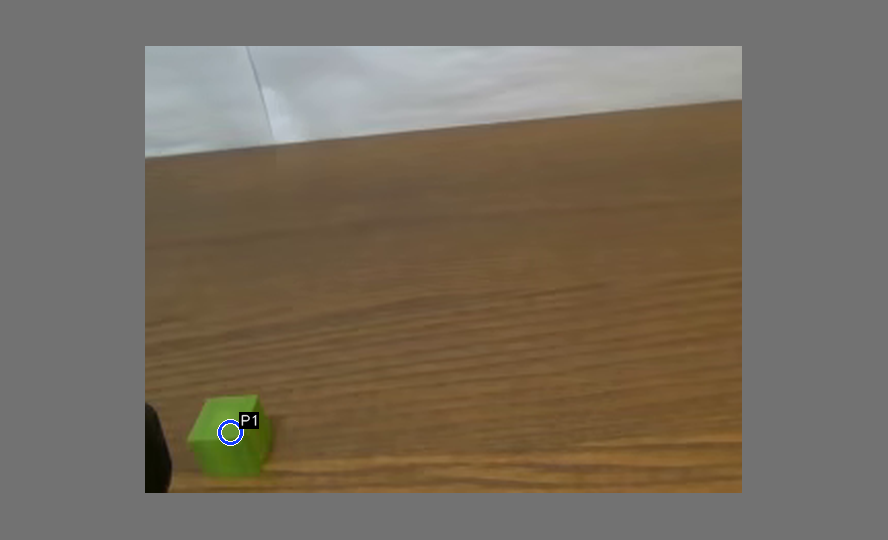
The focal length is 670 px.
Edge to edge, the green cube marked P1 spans 0.039 m.
